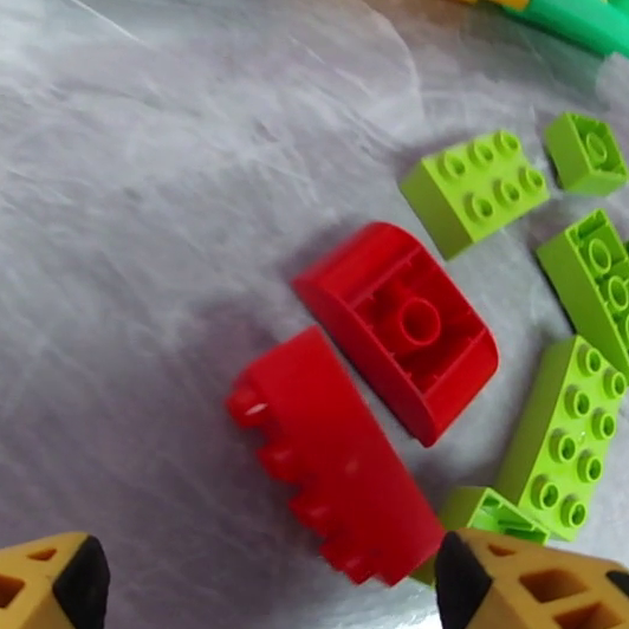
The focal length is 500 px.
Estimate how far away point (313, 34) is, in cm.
18.1
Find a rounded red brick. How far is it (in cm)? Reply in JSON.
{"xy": [394, 329], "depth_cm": 13.0}
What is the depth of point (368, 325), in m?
0.131
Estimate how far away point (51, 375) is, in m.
0.129
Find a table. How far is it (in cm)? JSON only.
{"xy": [53, 240], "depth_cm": 13.9}
